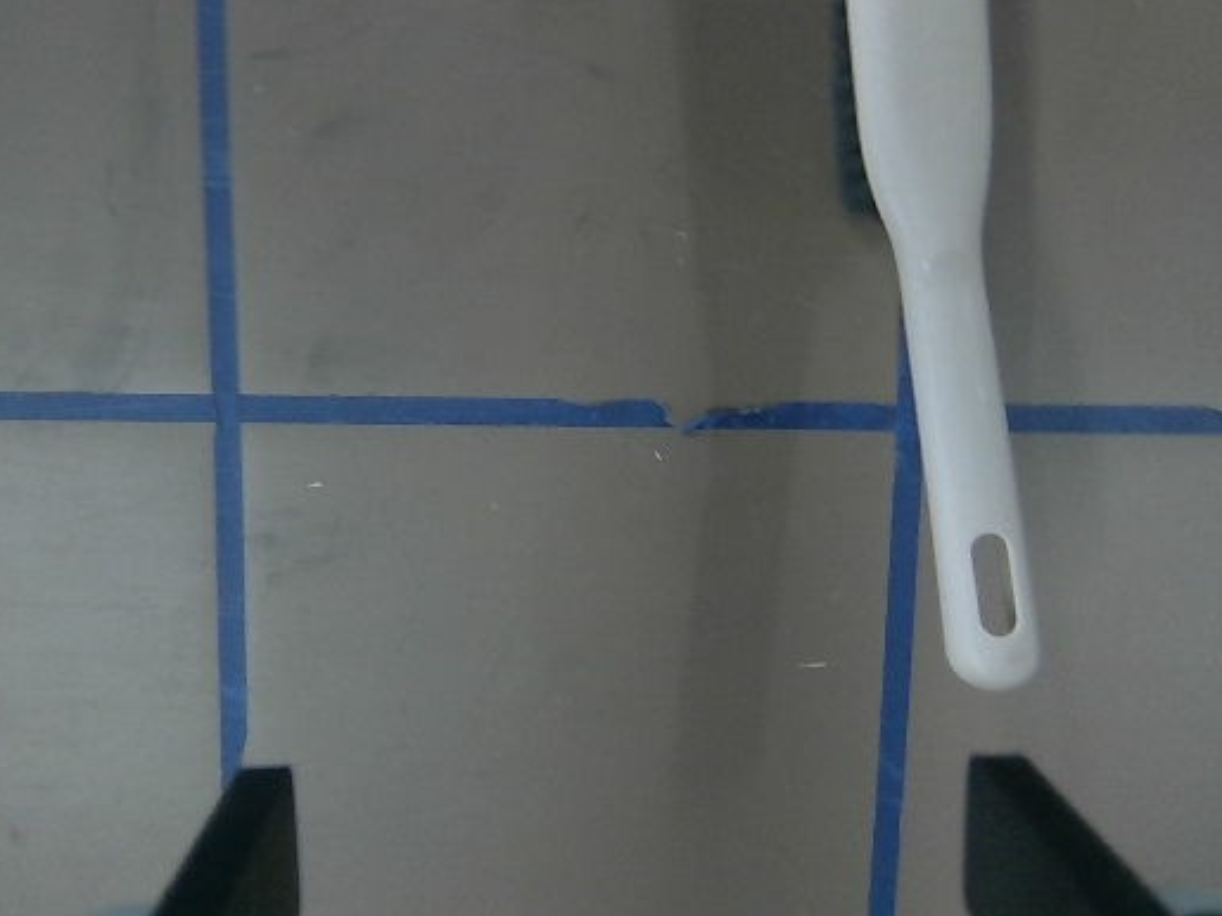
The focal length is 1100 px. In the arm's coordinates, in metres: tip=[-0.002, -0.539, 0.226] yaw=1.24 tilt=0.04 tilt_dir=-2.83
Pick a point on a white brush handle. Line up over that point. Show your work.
White brush handle: pixel (962, 423)
Where the gripper would land: (595, 511)
Error right in the picture ≈ 0.102 m
Error up in the picture ≈ 0.038 m
Picture right, in the arm's axes = (cos(yaw), sin(yaw)) = (cos(1.24), sin(1.24)) = (0.325, 0.946)
Picture up, in the arm's axes = (-sin(yaw), cos(yaw)) = (-0.946, 0.325)
Move = error right * picture right + error up * picture up = 0.102 * (0.325, 0.946) + 0.038 * (-0.946, 0.325) = (-0.003, 0.109) m
Goal = tip + move = (-0.002, -0.539) + (-0.003, 0.109) = (-0.005, -0.430) m
Distance to move = sqrt((-0.003)^2 + 0.109^2) = 0.109 m
Lined up already (within 0.02 m)? 0.109 >= 0.02, so no
